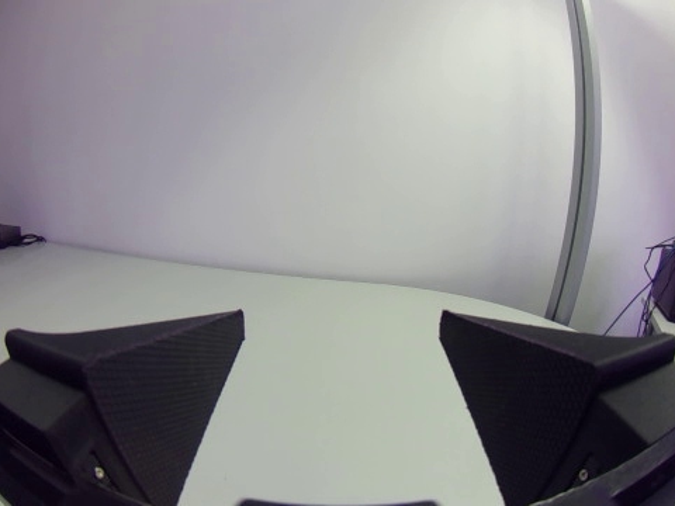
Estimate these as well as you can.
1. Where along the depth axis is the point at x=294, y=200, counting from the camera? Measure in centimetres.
About 76.8 centimetres.
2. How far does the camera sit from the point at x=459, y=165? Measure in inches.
The depth is 29.7 inches.
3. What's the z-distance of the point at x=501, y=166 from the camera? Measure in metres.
The depth is 0.754 metres.
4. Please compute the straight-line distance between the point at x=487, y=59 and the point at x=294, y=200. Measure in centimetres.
I'd say 64.4 centimetres.
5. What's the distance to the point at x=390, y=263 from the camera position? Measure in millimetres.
816 millimetres, roughly.
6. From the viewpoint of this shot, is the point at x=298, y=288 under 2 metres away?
Yes
